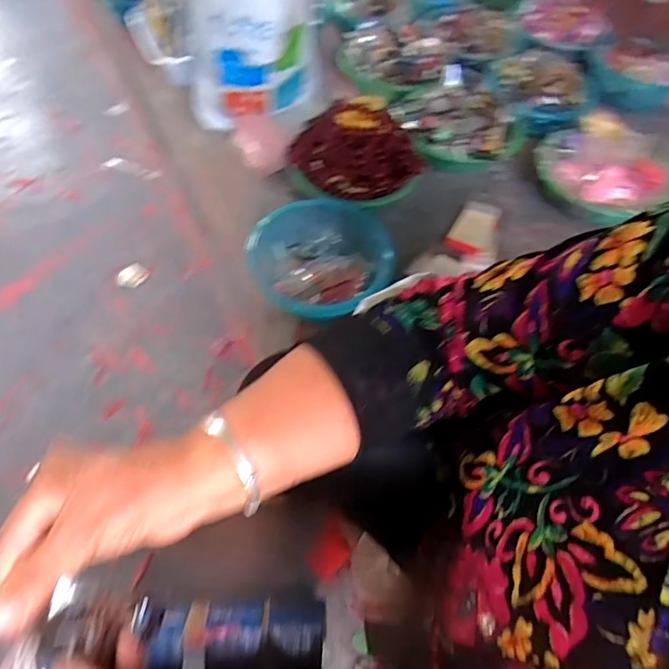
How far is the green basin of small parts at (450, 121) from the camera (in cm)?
94.2
